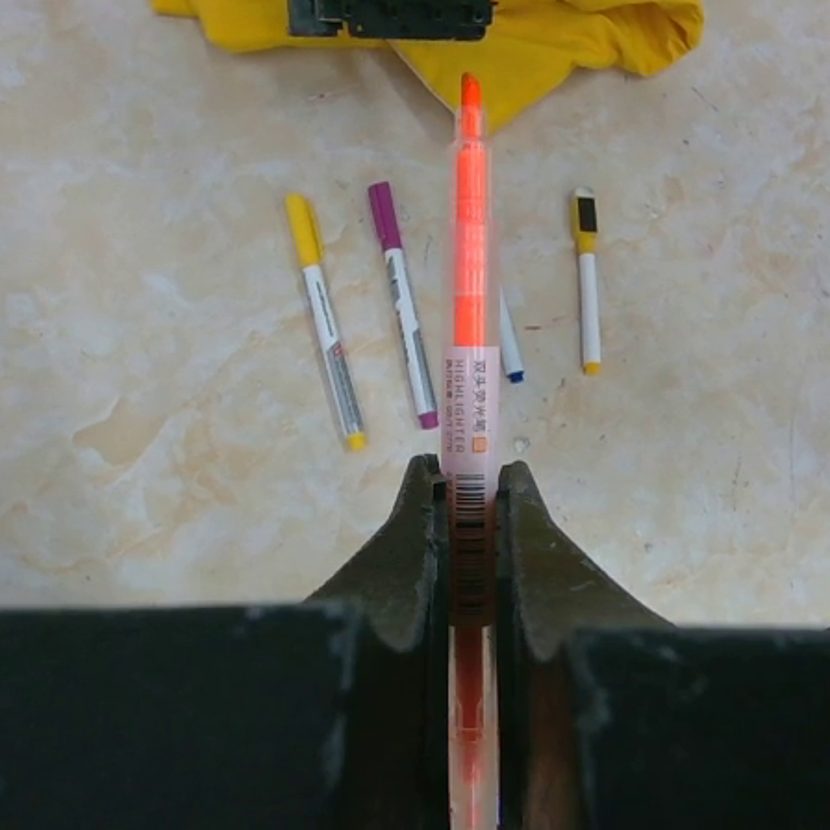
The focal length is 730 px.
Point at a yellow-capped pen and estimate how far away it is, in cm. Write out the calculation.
Position in the image: (308, 238)
Opposite edges: (297, 196), (357, 450)
Size in the image = sqrt((357 - 297)^2 + (450 - 196)^2) = 261 px
Actual size: about 14.0 cm
Depth = focal length * actual size / size in the image = 730 * 14.0 / 261 = 39.2 cm
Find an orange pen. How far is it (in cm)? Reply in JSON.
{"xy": [473, 356], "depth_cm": 12.1}
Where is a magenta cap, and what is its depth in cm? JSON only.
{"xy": [378, 191], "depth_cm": 39.8}
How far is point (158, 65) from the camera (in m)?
0.397
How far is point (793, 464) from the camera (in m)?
0.431
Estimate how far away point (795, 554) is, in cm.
41.6
